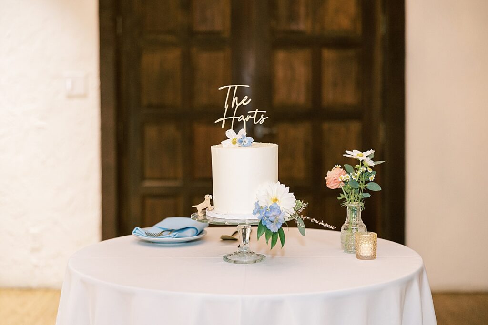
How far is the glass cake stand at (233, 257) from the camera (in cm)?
159.1
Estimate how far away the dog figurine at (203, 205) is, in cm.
172.5
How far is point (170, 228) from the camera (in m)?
1.851
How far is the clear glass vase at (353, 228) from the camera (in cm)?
168.6
